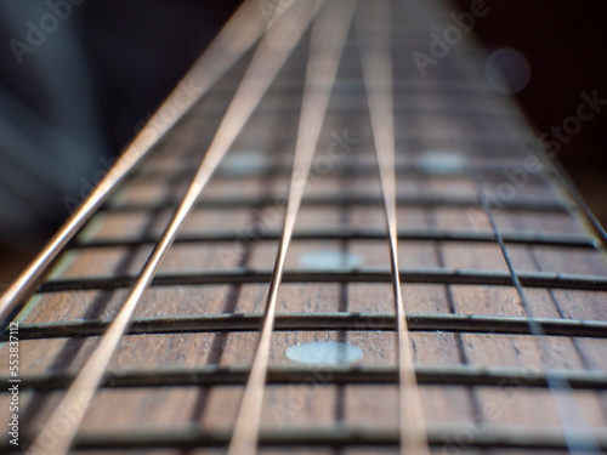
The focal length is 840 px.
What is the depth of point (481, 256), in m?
0.08
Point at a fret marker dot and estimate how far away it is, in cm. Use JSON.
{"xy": [324, 353], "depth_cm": 7.0}
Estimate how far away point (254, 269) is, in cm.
8.2
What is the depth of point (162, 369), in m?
0.07
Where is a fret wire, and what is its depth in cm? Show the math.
Position in the image: (355, 234)
Edge pixels: (71, 245), (591, 238)
Size in pixels = √((591 - 71)² + (245 - 238)²) = 520 px
Physical size ≈ 5.4 cm
Depth = focal length · physical size / size in pixels = 840 · 5.4 / 520 = 8.7 cm
